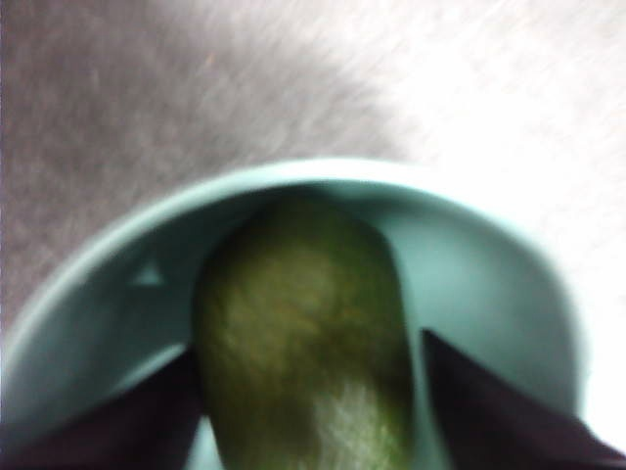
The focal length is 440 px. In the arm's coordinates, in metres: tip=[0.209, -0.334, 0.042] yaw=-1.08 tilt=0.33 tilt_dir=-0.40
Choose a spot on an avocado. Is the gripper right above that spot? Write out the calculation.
Avocado: at (302, 333)
Going straight down, the gripper lands at: (324, 342)
Offset right in the picture ≈ -0.012 m
Offset up in the picture ≈ 0.016 m
Picture right, in the arm's axes = (cos(yaw), sin(yaw)) = (cos(-1.08), sin(-1.08)) = (0.471, -0.882)
Picture up, in the arm's axes = (-sin(yaw), cos(yaw)) = (0.882, 0.471)
Move = offset right · picture right + offset up · picture up = -0.012 · (0.471, -0.882) + 0.016 · (0.882, 0.471) = (0.008, 0.018) m
New position = tip + move = (0.209, -0.334) + (0.008, 0.018) = (0.217, -0.316) m
Distance to move = √(0.008² + 0.018²) = 0.01970 m
Lined up (within 0.02 m)? 0.01970 < 0.02, so yes
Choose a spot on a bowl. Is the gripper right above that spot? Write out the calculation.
Bowl: at (489, 264)
Going straight down, the gripper lands at: (324, 342)
Offset right in the picture ≈ 0.067 m
Offset up in the picture ≈ 0.013 m
Picture right, in the arm's axes = (cos(yaw), sin(yaw)) = (cos(-1.08), sin(-1.08)) = (0.471, -0.882)
Picture up, in the arm's axes = (-sin(yaw), cos(yaw)) = (0.882, 0.471)
Move = offset right · picture right + offset up · picture up = 0.067 · (0.471, -0.882) + 0.013 · (0.882, 0.471) = (0.043, -0.053) m
New position = tip + move = (0.209, -0.334) + (0.043, -0.053) = (0.252, -0.387) m
Distance to move = √(0.043² + (-0.053)²) = 0.068 m
Lined up (within 0.02 m)? 0.068 ≥ 0.02, so no
